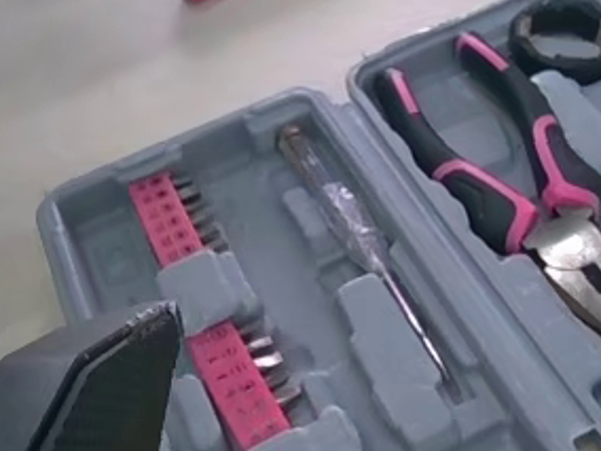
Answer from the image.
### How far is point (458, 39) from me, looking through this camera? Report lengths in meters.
Close to 0.348 meters.

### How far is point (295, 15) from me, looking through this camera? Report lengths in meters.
Close to 0.409 meters.

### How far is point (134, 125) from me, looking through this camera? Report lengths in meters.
Close to 0.377 meters.

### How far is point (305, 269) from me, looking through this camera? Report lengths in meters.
Close to 0.296 meters.

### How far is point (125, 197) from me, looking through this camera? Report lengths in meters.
Close to 0.332 meters.

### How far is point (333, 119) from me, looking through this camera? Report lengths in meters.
Close to 0.326 meters.

